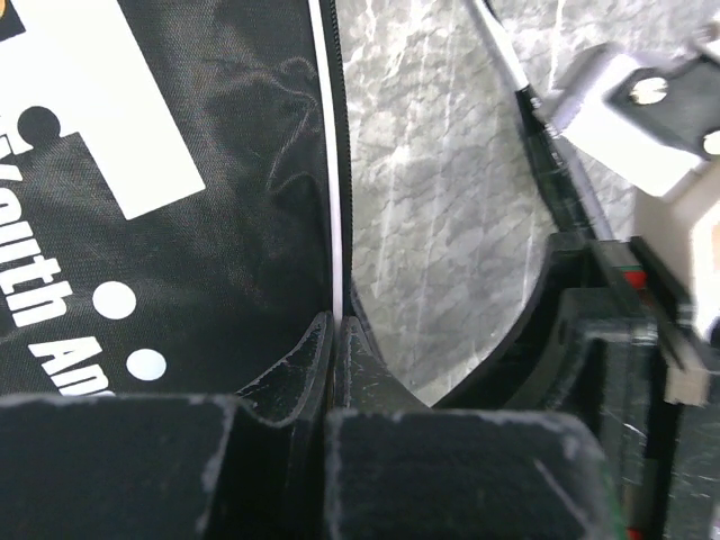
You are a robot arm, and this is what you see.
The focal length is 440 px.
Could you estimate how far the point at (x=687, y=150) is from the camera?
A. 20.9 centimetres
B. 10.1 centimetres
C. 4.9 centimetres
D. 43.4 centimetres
B.
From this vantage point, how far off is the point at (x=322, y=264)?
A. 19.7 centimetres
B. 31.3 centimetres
A.
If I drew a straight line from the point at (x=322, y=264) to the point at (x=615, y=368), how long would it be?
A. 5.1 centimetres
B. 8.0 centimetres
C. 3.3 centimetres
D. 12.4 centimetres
D.
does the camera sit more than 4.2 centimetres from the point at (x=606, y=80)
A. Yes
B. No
A.
